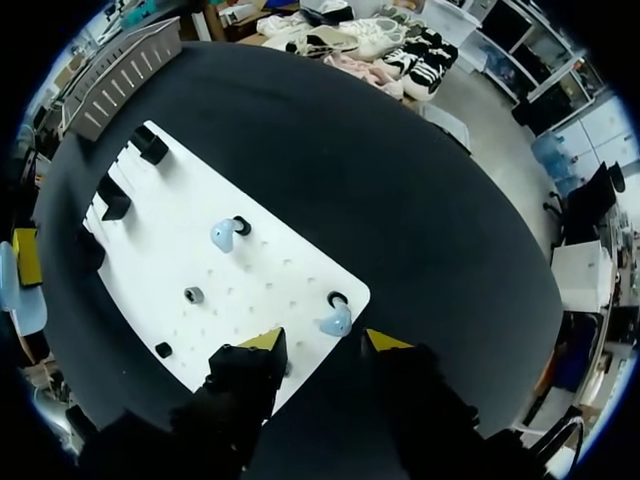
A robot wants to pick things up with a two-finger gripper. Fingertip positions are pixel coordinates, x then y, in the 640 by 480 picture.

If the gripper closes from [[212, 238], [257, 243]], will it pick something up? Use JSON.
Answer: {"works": true}

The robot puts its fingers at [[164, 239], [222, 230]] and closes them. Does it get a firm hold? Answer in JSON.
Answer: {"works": false, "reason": "finger_hits_object"}

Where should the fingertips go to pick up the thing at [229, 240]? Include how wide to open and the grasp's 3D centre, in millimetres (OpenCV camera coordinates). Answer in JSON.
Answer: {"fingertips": [[203, 233], [270, 250]], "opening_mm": 50, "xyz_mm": [-59, -6, 129]}

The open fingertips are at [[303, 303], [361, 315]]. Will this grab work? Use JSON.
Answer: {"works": true}

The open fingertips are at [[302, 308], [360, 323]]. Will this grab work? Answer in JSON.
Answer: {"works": true}

